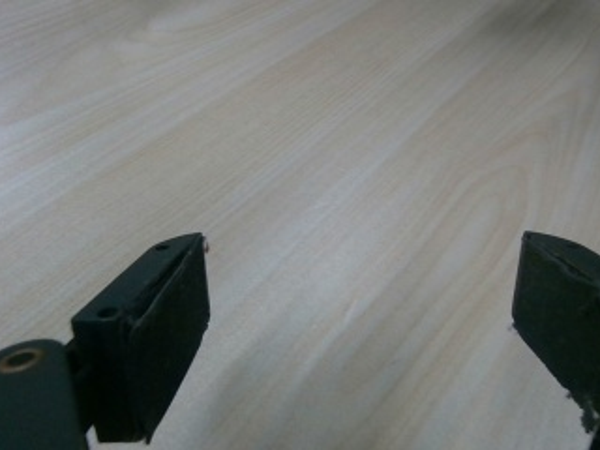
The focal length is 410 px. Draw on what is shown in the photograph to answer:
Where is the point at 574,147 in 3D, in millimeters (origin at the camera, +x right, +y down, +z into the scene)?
(133, -38, 186)

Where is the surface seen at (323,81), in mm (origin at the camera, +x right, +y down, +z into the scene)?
(12, -72, 205)

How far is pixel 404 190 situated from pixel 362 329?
6.4 cm

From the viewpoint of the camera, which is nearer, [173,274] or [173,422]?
[173,274]

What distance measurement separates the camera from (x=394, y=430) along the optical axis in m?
0.114

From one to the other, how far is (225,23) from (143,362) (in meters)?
0.211

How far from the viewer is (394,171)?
17.2 centimetres

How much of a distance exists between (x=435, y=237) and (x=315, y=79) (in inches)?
4.07

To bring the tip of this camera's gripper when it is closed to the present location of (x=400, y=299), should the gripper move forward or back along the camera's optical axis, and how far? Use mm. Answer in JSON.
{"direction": "forward", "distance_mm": 25}

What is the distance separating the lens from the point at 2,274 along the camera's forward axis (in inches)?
5.43

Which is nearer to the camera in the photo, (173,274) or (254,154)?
(173,274)

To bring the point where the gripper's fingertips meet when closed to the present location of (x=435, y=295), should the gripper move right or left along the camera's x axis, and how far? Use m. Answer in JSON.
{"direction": "right", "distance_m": 0.029}

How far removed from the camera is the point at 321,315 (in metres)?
0.133

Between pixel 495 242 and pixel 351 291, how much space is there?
6.2 centimetres

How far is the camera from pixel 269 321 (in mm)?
132

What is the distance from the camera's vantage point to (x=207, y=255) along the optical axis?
14.5 centimetres

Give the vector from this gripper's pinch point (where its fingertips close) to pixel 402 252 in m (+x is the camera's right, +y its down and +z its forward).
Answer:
(0.020, 0.002, 0.036)

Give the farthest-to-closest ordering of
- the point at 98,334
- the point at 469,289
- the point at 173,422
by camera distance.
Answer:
the point at 469,289, the point at 173,422, the point at 98,334

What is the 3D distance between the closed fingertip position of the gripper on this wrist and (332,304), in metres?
0.031

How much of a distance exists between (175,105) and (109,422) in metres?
0.151

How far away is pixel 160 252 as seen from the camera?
84mm

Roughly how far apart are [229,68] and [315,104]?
0.049m

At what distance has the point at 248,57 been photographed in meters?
0.213

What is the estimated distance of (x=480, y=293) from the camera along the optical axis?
0.140 metres

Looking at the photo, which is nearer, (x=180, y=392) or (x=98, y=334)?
(x=98, y=334)

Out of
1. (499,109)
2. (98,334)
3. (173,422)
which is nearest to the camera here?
(98,334)

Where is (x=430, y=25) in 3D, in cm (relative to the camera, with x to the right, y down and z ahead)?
(7.9, -12.2, 24.2)
